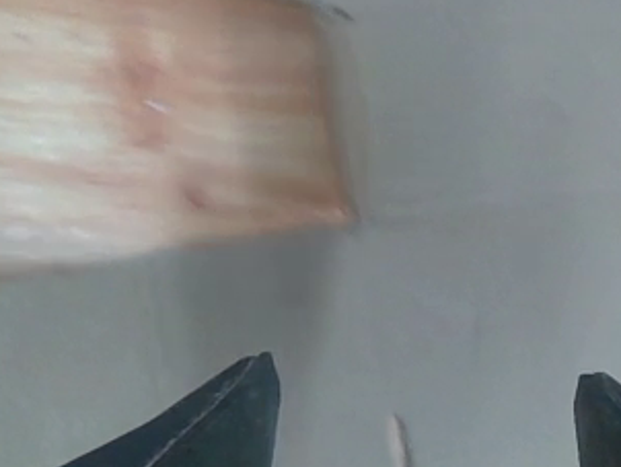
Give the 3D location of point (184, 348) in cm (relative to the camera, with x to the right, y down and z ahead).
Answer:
(-3.6, 3.3, 23.7)

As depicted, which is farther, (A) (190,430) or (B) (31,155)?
(B) (31,155)

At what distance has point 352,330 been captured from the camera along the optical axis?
0.797ft

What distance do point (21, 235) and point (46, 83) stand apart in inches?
1.66

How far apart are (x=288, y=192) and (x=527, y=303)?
3.26 inches

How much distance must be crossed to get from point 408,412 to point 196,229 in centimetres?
8.4

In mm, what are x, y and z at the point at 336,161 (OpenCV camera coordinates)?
(8, -21, 243)

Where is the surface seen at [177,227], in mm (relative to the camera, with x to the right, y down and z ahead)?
(-37, -1, 237)

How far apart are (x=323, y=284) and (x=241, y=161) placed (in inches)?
1.70

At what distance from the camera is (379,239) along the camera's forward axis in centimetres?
24.4

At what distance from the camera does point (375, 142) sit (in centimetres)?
24.4

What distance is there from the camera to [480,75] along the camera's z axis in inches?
9.78

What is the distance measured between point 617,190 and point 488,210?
0.150ft

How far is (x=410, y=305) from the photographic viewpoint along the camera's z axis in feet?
0.804

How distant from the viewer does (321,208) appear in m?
0.242

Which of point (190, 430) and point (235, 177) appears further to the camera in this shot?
point (235, 177)

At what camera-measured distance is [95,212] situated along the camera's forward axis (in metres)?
0.235

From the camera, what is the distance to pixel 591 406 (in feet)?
0.411

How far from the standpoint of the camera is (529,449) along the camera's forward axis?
25.0cm

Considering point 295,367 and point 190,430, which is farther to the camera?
point 295,367

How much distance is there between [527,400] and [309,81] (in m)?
0.120
